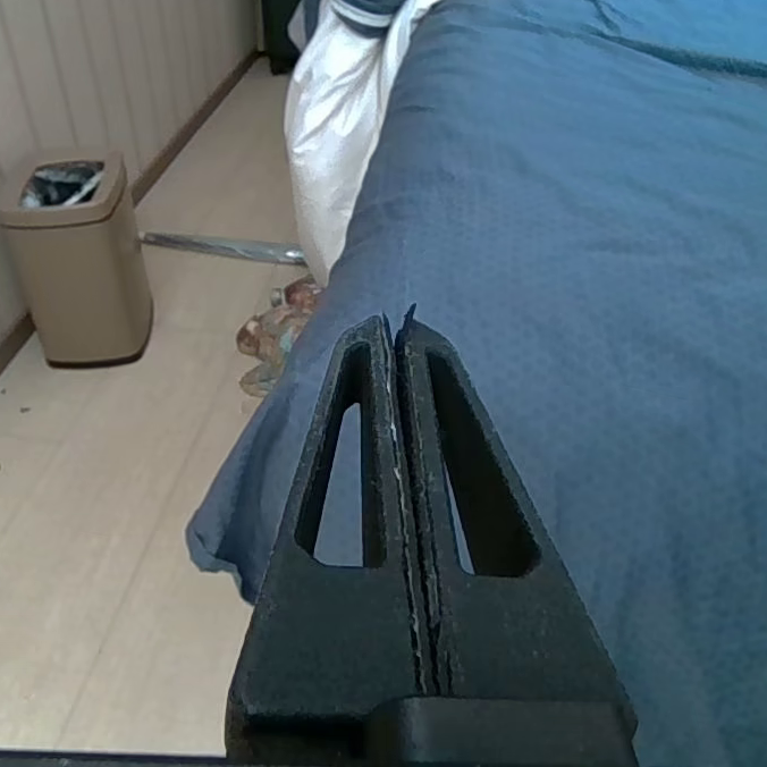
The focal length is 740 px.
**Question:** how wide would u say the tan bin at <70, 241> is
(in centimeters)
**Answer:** approximately 16.4 cm

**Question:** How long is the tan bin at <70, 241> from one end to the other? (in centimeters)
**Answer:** approximately 30.9 cm

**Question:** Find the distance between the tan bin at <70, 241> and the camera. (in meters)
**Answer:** approximately 0.947 m

